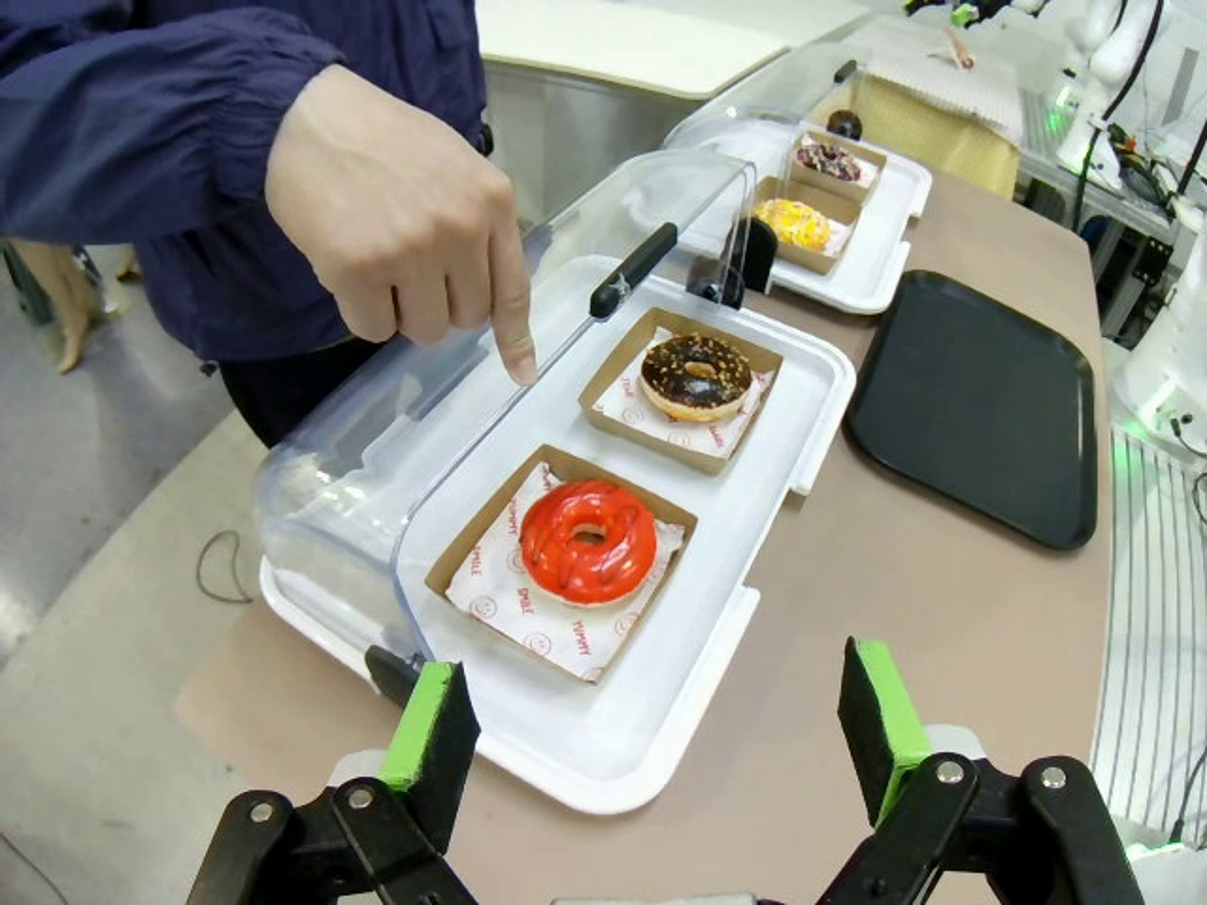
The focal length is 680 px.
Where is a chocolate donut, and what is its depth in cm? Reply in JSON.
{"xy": [698, 378], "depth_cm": 55.7}
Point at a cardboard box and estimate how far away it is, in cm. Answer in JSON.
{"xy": [764, 359], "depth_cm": 59.0}
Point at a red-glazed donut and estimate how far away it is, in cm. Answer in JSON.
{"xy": [585, 570], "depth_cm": 43.2}
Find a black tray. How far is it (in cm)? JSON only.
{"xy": [974, 396], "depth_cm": 61.8}
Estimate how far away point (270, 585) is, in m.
0.42
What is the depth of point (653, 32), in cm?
120.9
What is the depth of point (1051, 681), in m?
0.44
